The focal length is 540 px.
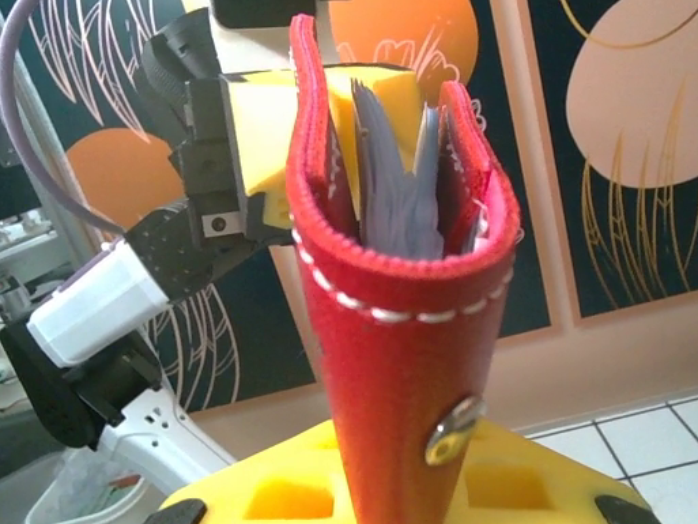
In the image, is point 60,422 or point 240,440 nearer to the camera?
point 60,422

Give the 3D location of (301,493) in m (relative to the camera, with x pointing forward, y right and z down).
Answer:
(0.073, -0.006, 0.031)

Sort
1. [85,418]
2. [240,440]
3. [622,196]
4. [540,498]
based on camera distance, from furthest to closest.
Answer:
[240,440], [622,196], [85,418], [540,498]

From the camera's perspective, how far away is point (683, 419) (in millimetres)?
665

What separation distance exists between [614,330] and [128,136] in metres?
0.711

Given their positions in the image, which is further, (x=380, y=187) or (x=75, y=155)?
(x=75, y=155)

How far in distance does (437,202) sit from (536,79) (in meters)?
0.640

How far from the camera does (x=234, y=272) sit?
746mm

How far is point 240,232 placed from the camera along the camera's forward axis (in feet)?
0.765

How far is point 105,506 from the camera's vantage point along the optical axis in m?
0.771

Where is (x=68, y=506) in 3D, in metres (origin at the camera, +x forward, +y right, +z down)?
(0.770, -0.384, 0.336)

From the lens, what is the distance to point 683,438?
637 millimetres

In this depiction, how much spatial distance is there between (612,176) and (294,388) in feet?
1.759

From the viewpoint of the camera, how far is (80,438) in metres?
0.469

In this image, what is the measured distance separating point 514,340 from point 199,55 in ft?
2.049

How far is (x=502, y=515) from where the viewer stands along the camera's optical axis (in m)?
0.061

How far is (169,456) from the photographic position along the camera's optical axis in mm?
466

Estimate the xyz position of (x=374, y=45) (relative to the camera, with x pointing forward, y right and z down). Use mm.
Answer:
(635, 31, -260)

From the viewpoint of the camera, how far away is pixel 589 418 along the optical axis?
2.367 ft

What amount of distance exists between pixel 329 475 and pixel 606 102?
698 mm

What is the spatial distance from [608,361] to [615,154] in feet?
0.998

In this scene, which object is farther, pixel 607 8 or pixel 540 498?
pixel 607 8

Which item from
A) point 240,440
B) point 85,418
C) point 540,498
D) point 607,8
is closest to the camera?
point 540,498
